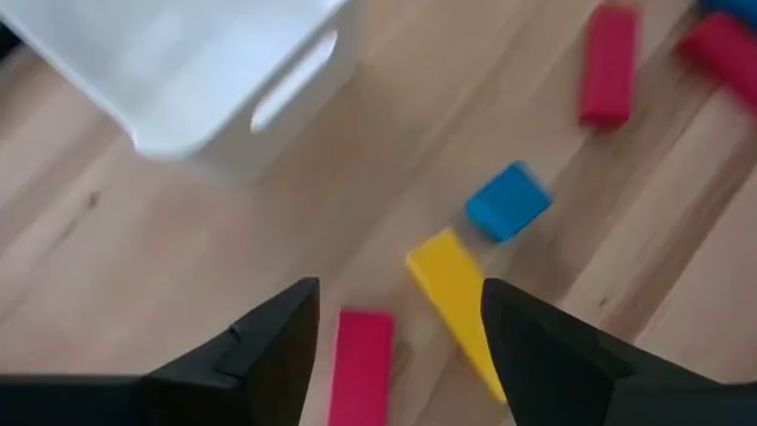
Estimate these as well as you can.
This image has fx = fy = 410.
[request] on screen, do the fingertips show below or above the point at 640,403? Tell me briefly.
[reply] In the photo, the fingertips are above the point at 640,403.
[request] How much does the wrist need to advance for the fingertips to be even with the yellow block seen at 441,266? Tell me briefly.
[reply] About 0.105 meters.
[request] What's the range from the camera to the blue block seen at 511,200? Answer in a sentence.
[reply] I'd estimate 0.208 meters.
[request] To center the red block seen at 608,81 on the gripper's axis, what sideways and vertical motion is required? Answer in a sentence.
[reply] Go 0.129 meters to the right and 0.056 meters up.
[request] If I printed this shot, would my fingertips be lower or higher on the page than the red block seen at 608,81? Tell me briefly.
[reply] In the shot, the fingertips appear lower than the red block seen at 608,81.
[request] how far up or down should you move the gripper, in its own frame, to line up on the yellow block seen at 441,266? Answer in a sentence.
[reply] Go 0.040 meters down.
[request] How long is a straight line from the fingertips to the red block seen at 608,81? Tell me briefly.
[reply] 0.209 meters in a straight line.
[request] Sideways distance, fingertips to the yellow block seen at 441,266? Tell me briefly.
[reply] 0.028 meters to the right, more or less.
